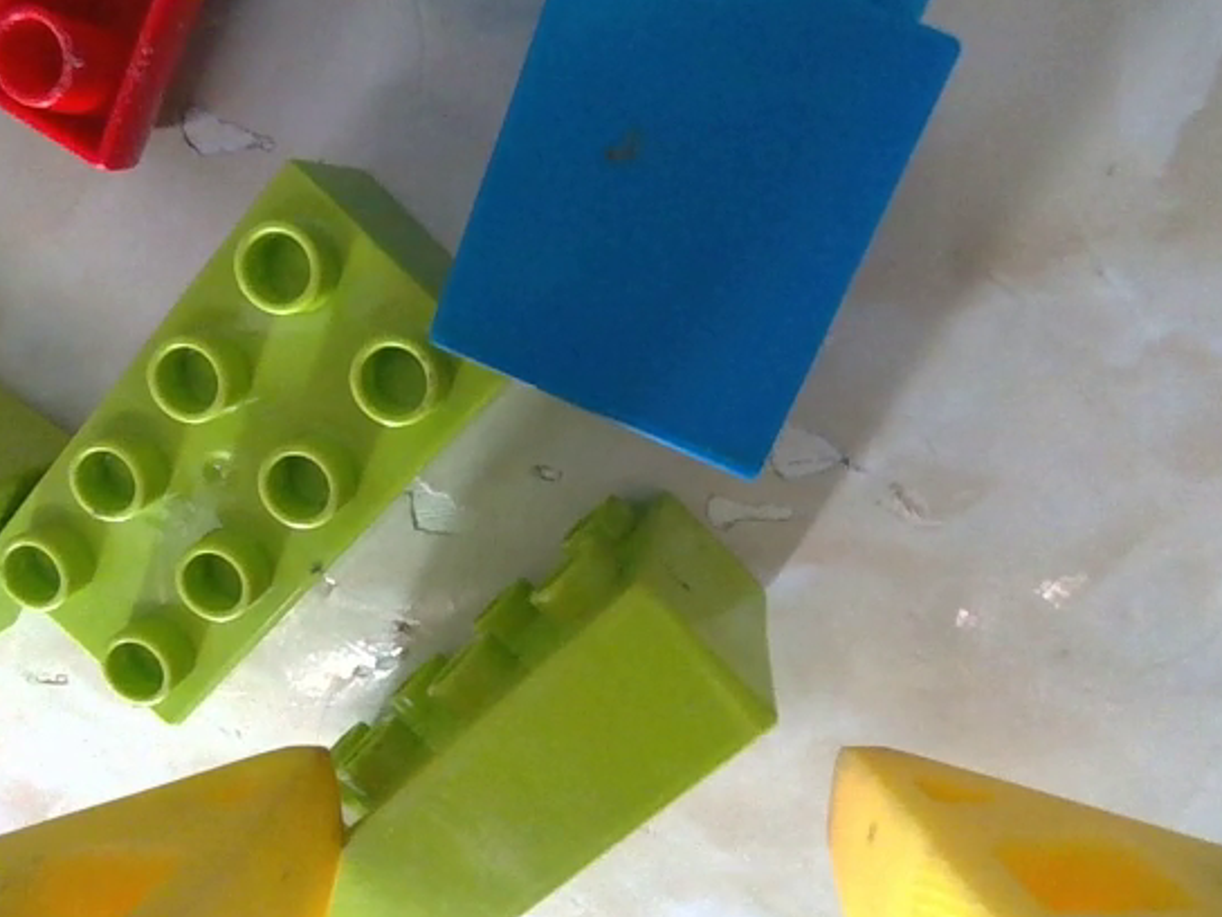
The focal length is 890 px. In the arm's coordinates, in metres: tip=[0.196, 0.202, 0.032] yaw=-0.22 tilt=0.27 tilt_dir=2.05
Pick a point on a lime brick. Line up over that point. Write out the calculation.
Lime brick: at (535, 774)
Spot straight below the gripper: (588, 790)
Gap right in the picture ≈ -0.004 m
Gap up in the picture ≈ 0.007 m
Picture right, in the arm's axes = (cos(yaw), sin(yaw)) = (cos(-0.22), sin(-0.22)) = (0.976, -0.218)
Picture up, in the arm's axes = (-sin(yaw), cos(yaw)) = (0.218, 0.976)
Move = gap right · picture right + gap up · picture up = -0.004 · (0.976, -0.218) + 0.007 · (0.218, 0.976) = (-0.002, 0.008) m
New position = tip + move = (0.196, 0.202) + (-0.002, 0.008) = (0.194, 0.210) m
Distance to move = √((-0.002)² + 0.008²) = 0.008 m
Lined up to begin with (within 0.02 m)? 0.008 < 0.02, so yes
